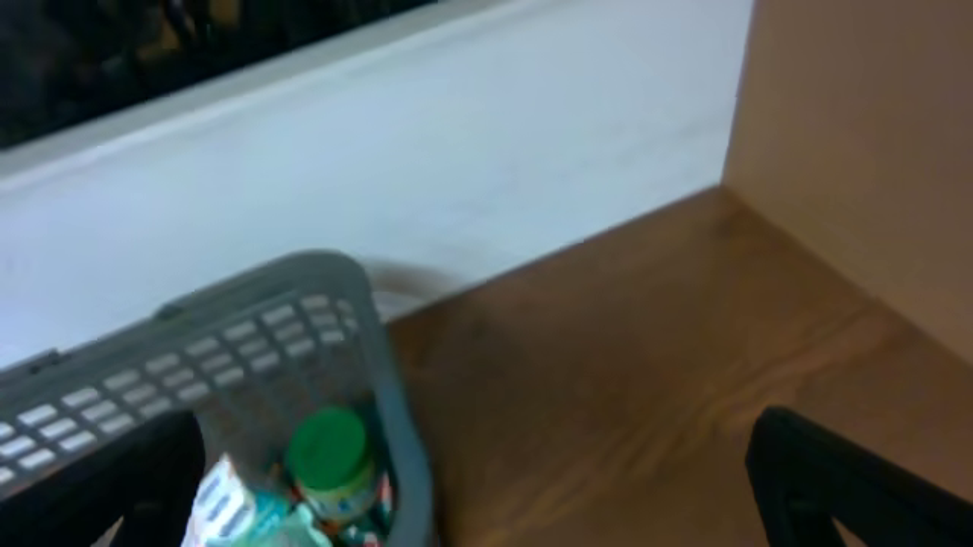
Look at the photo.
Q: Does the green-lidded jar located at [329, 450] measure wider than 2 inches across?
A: yes
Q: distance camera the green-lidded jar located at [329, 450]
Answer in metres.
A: 0.412 metres
